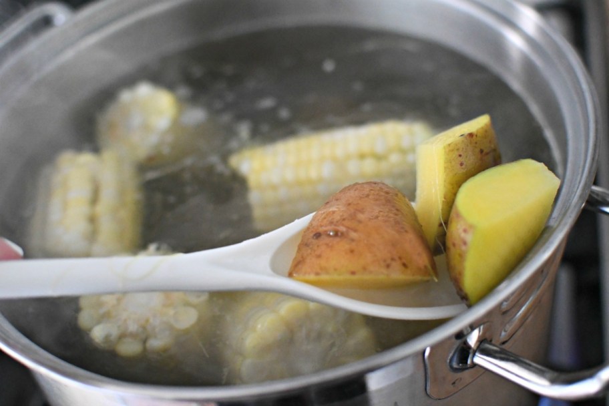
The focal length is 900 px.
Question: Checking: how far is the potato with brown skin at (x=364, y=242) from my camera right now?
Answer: 292 millimeters.

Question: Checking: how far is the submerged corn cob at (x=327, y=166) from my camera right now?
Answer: 369 millimeters.

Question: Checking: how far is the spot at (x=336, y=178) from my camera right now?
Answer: 365 millimeters.

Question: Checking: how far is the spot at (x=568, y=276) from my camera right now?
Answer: 423 millimeters.

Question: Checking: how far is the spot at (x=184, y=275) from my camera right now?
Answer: 308 millimeters.

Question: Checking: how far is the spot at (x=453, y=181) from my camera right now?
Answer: 301 millimeters.

